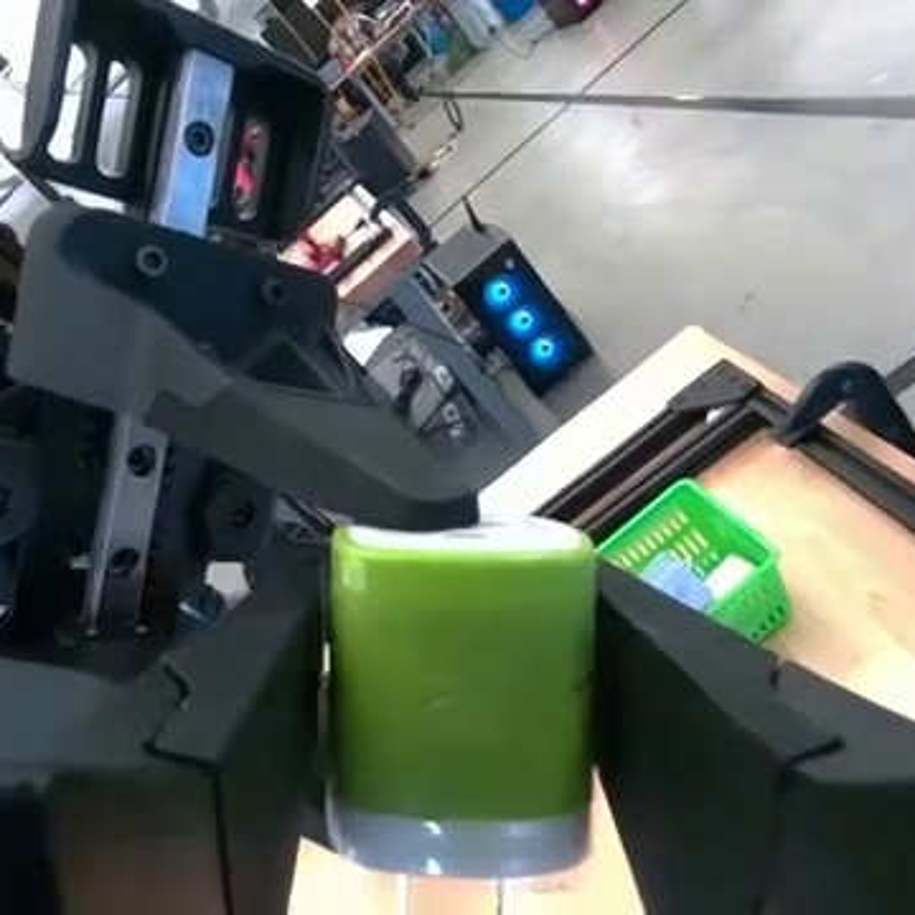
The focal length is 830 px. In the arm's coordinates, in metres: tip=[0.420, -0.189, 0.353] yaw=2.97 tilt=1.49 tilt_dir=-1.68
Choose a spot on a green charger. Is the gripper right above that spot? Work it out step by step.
Green charger: at (461, 791)
Going straight down, the gripper lands at: (454, 592)
Offset right in the image ≈ -0.004 m
Offset up in the image ≈ -0.027 m
Image right, in the arm's axes = (cos(yaw), sin(yaw)) = (cos(2.97), sin(2.97)) = (-0.985, 0.171)
Image up, in the arm's axes = (-sin(yaw), cos(yaw)) = (-0.171, -0.985)
Move = offset right × image right + offset up × image up = -0.004 × (-0.985, 0.171) + (-0.027) × (-0.171, -0.985) = (0.009, 0.026) m
New position = tip + move = (0.420, -0.189) + (0.009, 0.026) = (0.429, -0.163) m
Distance to move = √(0.009² + 0.026²) = 0.028 m
Lined up (within 0.02 m)? 0.028 ≥ 0.02, so no
